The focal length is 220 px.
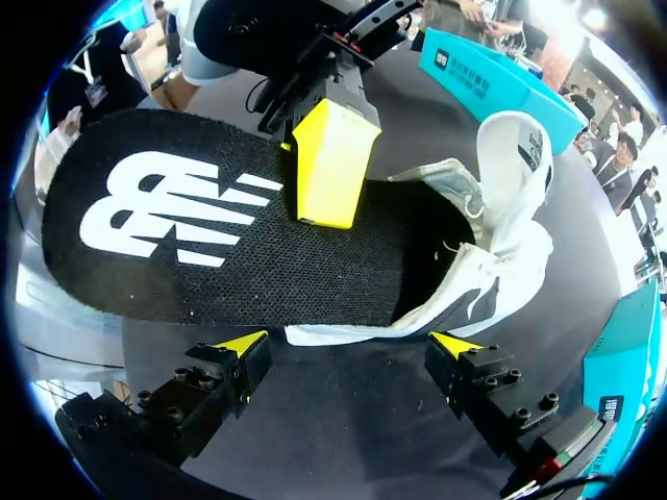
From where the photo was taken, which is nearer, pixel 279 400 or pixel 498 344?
pixel 279 400

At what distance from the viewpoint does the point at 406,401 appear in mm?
161

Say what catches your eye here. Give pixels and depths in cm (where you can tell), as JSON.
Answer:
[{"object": "black insole", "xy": [207, 240], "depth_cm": 4.9}, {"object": "white shoe", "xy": [516, 224]}]

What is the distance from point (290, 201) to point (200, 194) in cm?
2.8

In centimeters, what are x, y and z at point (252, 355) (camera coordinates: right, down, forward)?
(-4.4, 4.6, 8.6)

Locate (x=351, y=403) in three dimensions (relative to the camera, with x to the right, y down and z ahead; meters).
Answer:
(0.003, 0.128, 0.160)

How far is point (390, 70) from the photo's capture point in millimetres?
399

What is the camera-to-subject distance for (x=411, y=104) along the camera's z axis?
0.325 metres

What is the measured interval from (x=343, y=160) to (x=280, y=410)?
7.87 inches

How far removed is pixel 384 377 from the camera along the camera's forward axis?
169mm

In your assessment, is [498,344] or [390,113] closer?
[498,344]

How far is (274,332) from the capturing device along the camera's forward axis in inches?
7.14

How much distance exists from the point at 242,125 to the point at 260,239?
358mm

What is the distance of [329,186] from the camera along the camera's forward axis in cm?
6.6

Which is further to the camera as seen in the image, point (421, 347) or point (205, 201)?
point (421, 347)

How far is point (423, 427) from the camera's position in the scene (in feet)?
0.490

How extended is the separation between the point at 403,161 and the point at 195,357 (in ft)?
0.945

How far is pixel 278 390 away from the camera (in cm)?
16.2
